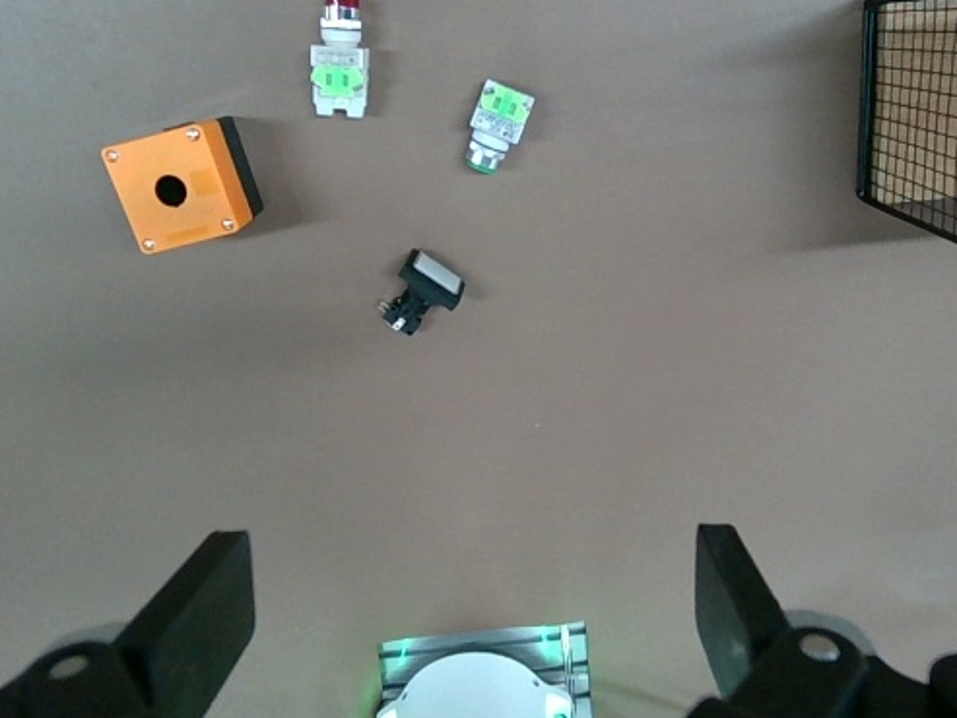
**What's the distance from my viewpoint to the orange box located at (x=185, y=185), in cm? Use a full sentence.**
From where the picture was taken, the orange box located at (x=185, y=185) is about 51.3 cm away.

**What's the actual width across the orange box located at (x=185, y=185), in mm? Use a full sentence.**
In reality, the orange box located at (x=185, y=185) is 87 mm wide.

